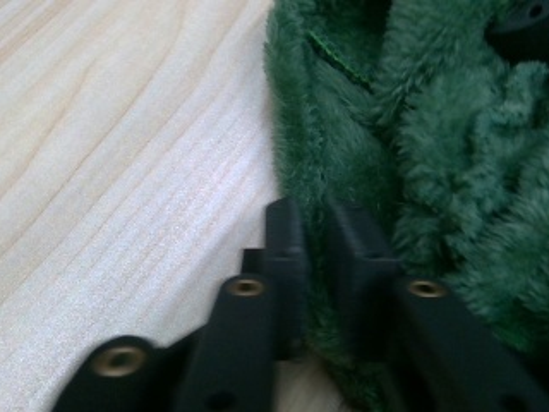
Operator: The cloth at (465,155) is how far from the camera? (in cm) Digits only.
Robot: 9
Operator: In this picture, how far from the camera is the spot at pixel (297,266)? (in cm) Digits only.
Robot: 7
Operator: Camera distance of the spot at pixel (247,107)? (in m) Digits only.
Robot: 0.13
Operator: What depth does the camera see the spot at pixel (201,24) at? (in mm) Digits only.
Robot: 142
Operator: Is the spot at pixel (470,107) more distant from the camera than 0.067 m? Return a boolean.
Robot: True
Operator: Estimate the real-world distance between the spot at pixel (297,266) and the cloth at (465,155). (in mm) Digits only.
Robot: 50
